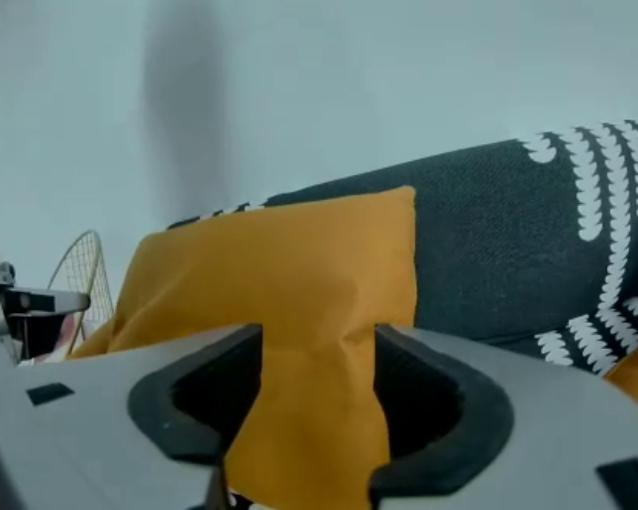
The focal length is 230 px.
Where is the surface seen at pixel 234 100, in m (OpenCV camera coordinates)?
(-0.152, -0.265, 0.333)

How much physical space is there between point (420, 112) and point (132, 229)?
0.76 meters

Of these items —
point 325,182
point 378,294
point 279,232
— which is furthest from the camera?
point 325,182

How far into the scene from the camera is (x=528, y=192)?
237 millimetres

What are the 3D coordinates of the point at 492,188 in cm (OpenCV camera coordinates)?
(23.1, -8.0, 25.4)

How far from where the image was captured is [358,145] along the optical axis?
32.8 centimetres

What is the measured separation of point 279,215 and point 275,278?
76 mm

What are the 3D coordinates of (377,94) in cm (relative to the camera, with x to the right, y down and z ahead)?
(8.7, -23.2, 28.0)

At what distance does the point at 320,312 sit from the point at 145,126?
1.821ft

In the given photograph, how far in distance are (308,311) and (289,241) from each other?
0.238 feet

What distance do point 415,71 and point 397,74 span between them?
1.08 inches

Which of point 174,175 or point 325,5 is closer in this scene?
point 325,5

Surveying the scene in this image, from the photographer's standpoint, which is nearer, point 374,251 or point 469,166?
point 374,251

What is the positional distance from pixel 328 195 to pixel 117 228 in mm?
686

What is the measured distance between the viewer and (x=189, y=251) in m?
0.29

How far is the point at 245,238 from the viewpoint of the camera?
262 mm

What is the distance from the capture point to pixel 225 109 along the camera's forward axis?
0.35 m

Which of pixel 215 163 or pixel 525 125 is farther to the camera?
pixel 215 163

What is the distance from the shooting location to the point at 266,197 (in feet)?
1.36

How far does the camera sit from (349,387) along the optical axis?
0.609 ft

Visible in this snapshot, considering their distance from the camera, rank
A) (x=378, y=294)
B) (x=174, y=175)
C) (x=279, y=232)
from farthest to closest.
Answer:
(x=174, y=175)
(x=279, y=232)
(x=378, y=294)

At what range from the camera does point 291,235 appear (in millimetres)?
241

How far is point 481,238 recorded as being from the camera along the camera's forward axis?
0.28 m
